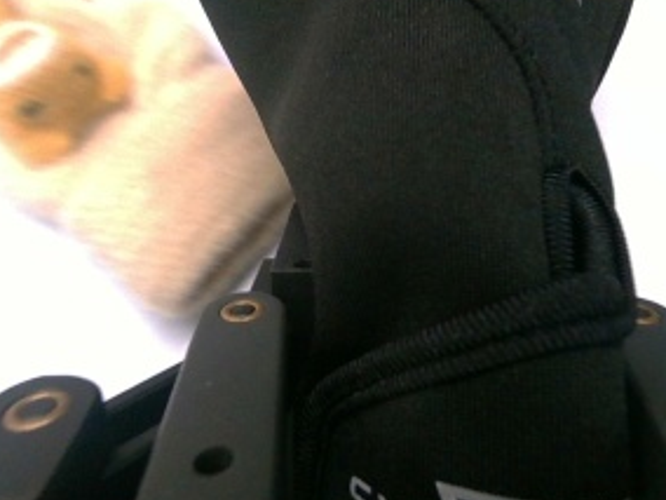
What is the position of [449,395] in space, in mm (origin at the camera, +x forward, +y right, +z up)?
(64, 15, -19)

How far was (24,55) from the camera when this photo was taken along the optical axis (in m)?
0.15

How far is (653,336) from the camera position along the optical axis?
0.07m

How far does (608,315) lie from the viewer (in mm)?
61

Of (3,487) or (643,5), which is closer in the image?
(3,487)

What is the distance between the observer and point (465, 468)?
6.3cm

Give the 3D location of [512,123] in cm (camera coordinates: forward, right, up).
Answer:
(6.6, 2.4, 1.7)

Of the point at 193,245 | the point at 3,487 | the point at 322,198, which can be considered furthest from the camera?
the point at 193,245

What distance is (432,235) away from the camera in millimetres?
68

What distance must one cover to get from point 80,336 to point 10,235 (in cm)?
4.4

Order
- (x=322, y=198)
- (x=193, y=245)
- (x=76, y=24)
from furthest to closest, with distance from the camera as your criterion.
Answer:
1. (x=76, y=24)
2. (x=193, y=245)
3. (x=322, y=198)

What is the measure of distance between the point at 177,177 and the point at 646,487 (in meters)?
0.14

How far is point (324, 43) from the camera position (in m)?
0.08

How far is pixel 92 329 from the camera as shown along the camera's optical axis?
0.16m

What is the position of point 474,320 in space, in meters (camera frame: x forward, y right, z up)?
(0.064, 0.018, -0.009)

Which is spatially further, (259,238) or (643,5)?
(643,5)

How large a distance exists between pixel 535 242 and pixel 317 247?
1.27 inches

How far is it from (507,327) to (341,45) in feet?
0.15

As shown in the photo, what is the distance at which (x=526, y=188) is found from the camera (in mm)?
65

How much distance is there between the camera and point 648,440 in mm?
57

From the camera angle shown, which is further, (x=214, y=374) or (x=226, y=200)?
(x=226, y=200)

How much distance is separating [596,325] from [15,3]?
8.12 inches
